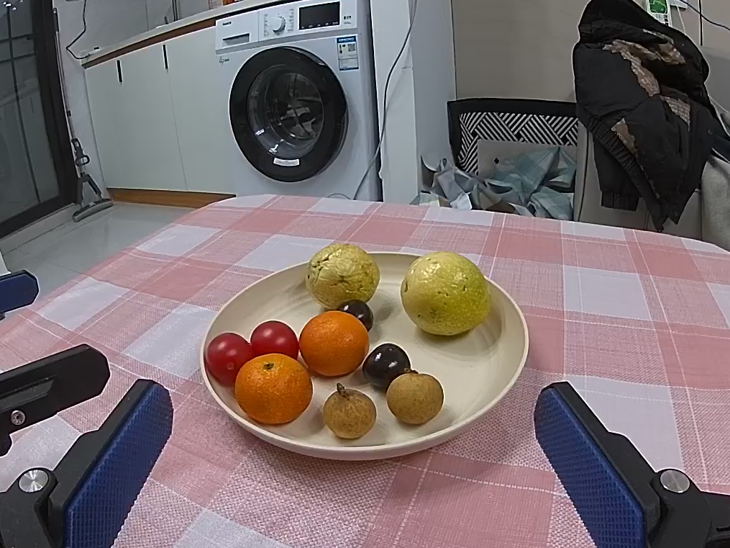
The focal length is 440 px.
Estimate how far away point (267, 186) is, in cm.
172.9
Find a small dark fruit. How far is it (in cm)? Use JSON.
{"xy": [387, 359], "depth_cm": 24.5}
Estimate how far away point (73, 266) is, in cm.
167.7
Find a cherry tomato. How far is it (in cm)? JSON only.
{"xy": [226, 353], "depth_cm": 24.3}
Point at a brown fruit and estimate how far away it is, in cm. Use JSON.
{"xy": [414, 395], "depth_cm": 21.5}
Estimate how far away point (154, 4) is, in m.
2.48
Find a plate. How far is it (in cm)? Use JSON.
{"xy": [475, 366], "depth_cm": 26.0}
